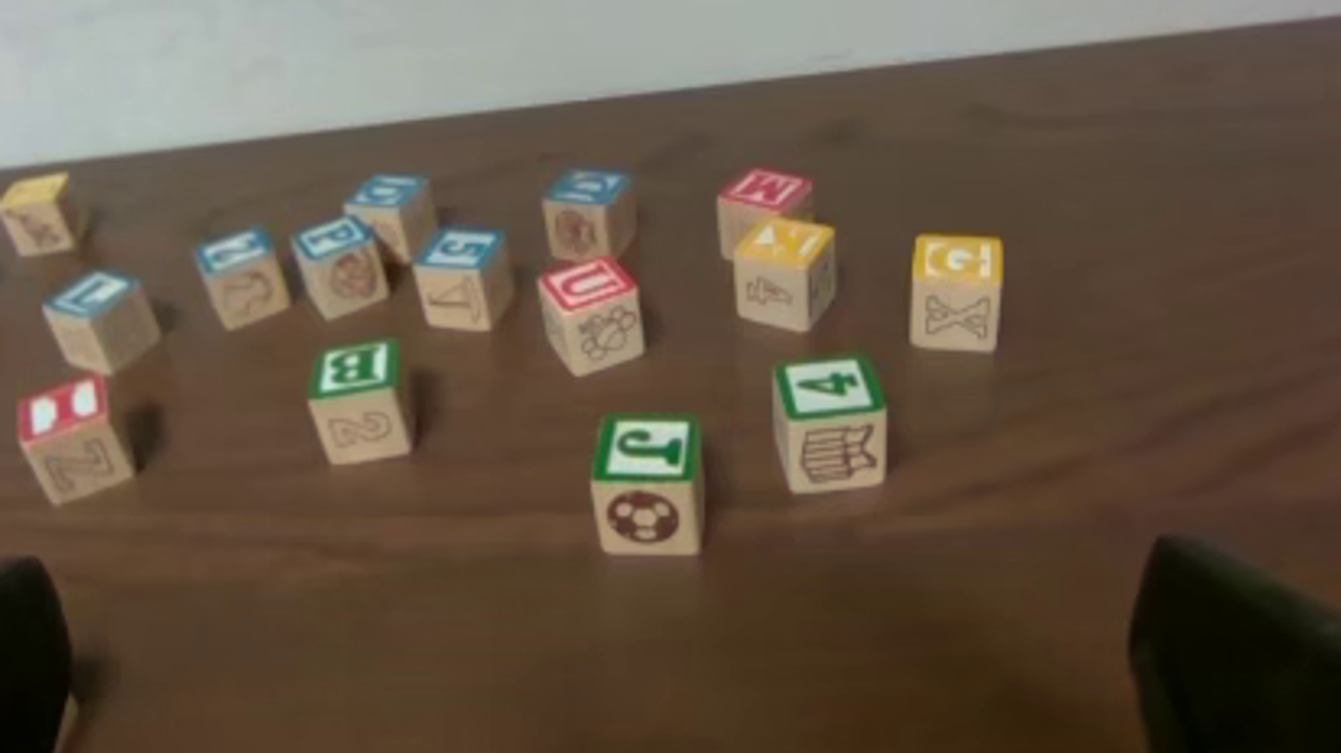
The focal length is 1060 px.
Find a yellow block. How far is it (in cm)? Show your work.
Position in the image: (952, 258)
Opposite edges: (917, 257), (1002, 263)
Span in pixels = √((1002 − 917)² + (263 − 257)²) = 85 px
Physical span ≈ 2.9 cm
Distance from the camera = focal length × physical span ÷ span in pixels = 1060 × 2.9 ÷ 85 = 36.2 cm
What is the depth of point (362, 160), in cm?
59.5
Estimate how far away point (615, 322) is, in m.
0.393
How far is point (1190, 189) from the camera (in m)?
0.453
